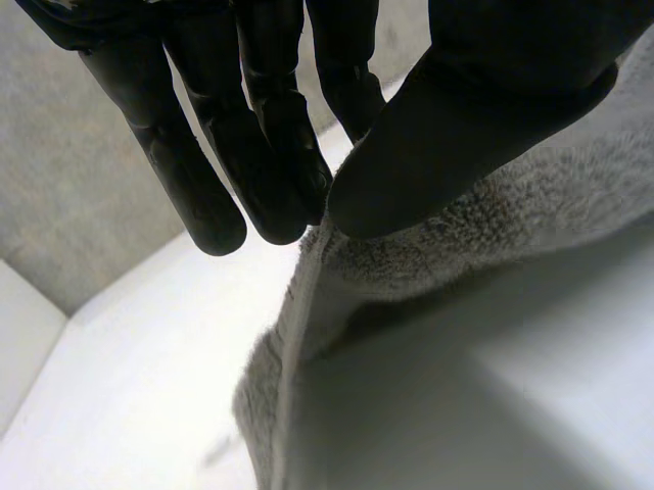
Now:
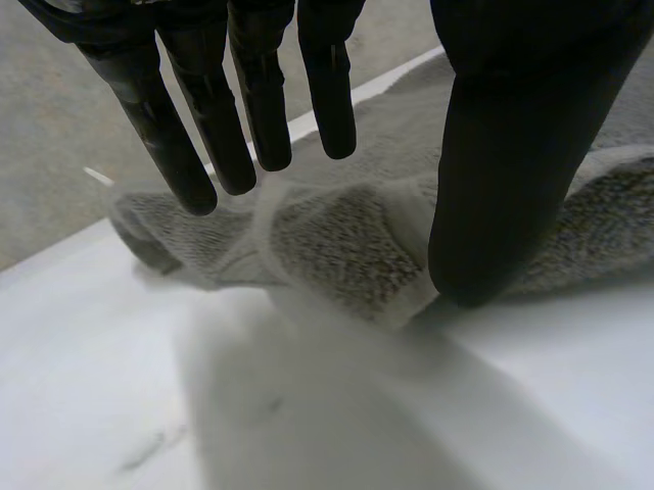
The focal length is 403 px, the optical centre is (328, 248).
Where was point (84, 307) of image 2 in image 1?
[170, 327]
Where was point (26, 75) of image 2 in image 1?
[104, 123]
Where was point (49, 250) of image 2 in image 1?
[139, 268]
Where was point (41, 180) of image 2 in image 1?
[125, 209]
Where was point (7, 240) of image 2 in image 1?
[106, 262]
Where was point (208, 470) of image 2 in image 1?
[259, 465]
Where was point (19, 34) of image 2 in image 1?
[96, 90]
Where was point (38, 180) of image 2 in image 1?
[123, 209]
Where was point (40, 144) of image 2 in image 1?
[121, 179]
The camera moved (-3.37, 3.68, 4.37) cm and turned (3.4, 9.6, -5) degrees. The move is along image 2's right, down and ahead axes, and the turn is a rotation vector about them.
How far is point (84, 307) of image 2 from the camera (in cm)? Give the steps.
In image 1: (170, 327)
Lens distortion: small
Without the rotation = (170, 327) rotated by (-3.4, -9.6, 5) degrees = (75, 342)
Shift in y = 342 − 307 = 35 px
Pixels from centre = 342 − 248 = 94 px
Depth = (focal length × move down − pixels from centre × move ahead) ÷ shift = (403 × 3.68 − 94 × 4.37) ÷ 35 = (1483.04 − 410.78) ÷ 35 = 1072.26 ÷ 35 = 30.6 cm
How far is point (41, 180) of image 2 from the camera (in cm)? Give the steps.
In image 1: (125, 209)
Lens distortion: small
Without the rotation = (125, 209) rotated by (-3.4, -9.6, 5) degrees = (37, 208)
Shift in y = 208 − 180 = 28 px
Pixels from centre = 208 − 248 = -40 px
Depth = (focal length × move down − pixels from centre × move ahead) ÷ shift = (403 × 3.68 − (-40) × 4.37) ÷ 28 = (1483.04 − (-174.8)) ÷ 28 = 1657.84 ÷ 28 = 59.2 cm
